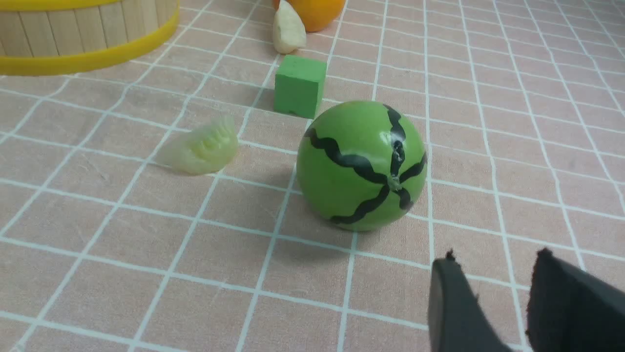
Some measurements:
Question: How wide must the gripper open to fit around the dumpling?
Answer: roughly 31 mm

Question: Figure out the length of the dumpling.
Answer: roughly 52 mm

